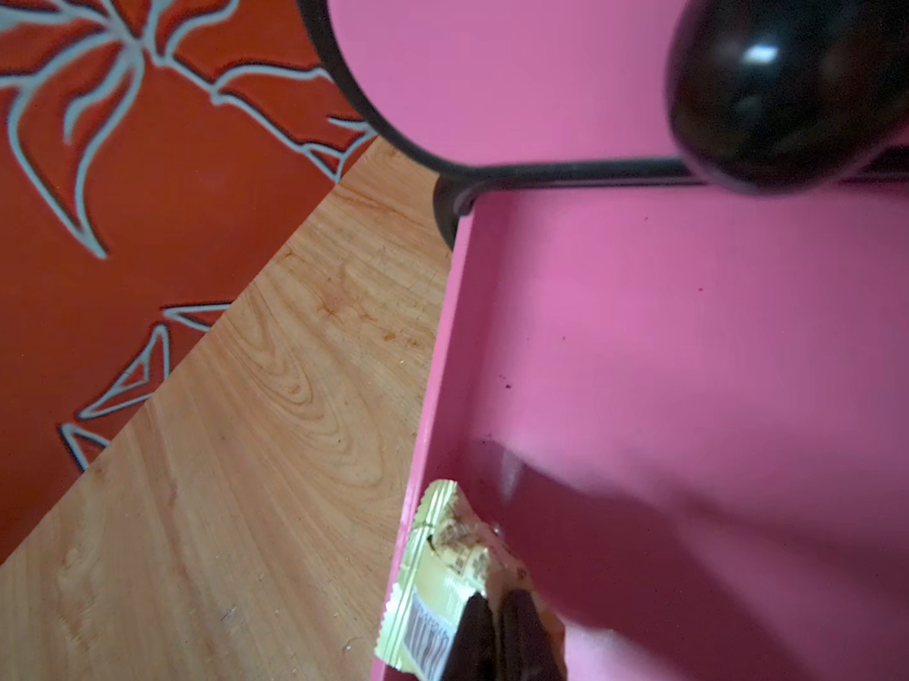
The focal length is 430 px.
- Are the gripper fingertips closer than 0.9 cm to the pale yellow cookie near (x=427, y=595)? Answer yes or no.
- No
